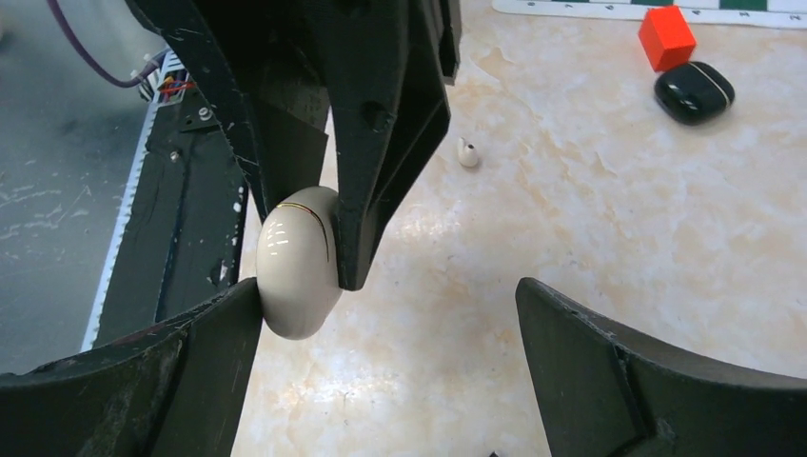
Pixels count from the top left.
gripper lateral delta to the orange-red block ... Right 22.4 cm
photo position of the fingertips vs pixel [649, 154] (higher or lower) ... Lower
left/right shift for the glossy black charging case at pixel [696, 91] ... Right 23.1 cm
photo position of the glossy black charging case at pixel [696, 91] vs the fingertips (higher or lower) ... Higher
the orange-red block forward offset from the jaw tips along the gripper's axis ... 26.2 cm
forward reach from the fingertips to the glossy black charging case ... 20.4 cm
